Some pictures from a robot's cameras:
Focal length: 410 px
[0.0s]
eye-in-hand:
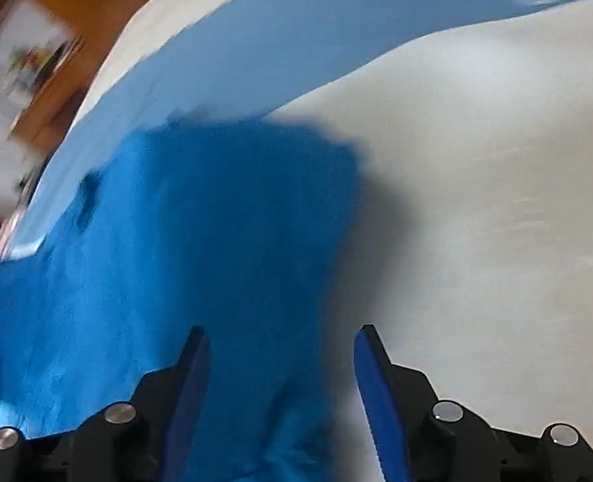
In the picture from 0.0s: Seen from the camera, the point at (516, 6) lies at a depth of 212 millimeters.
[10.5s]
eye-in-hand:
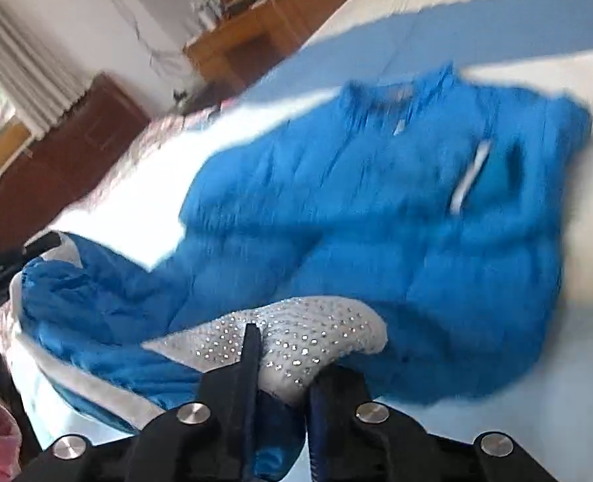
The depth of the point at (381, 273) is 318 millimeters.
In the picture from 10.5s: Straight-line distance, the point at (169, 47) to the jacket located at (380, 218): 3119 millimeters.
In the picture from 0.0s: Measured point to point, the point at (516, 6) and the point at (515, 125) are 108 millimeters apart.
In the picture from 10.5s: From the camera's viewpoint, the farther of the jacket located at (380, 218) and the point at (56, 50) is the point at (56, 50).
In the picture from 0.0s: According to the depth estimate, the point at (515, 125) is 181 millimeters from the camera.
